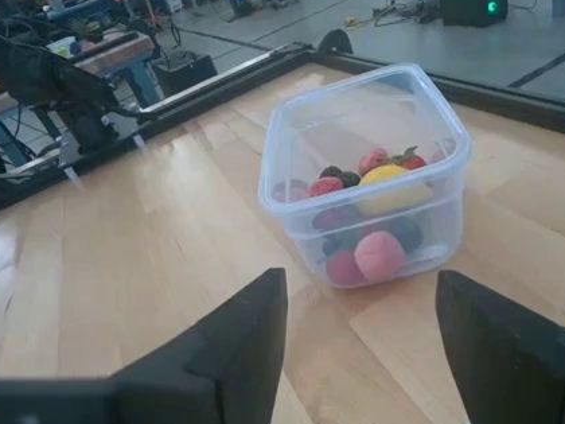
Q: need distance the surface at x=184, y=396 to the surface at x=532, y=159
Use millimeters.
A: 370 mm
Q: I want to know how far the surface at x=184, y=70 is from the camera. Use millimeters.
A: I'd estimate 2512 mm.
Q: Hey, which is nearer the camera, the surface at x=184, y=396 or the surface at x=119, y=70?
A: The surface at x=184, y=396 is closest.
Q: Please estimate how far the surface at x=154, y=174 lies from the surface at x=119, y=70. Use millimeters.
A: It's about 1533 mm.
Q: Is the distance from the camera to the surface at x=237, y=319 greater than the distance to the surface at x=544, y=70?
A: nope
Q: What's farther from the viewpoint: the surface at x=532, y=159 or the surface at x=154, y=174?
A: Farther: the surface at x=154, y=174
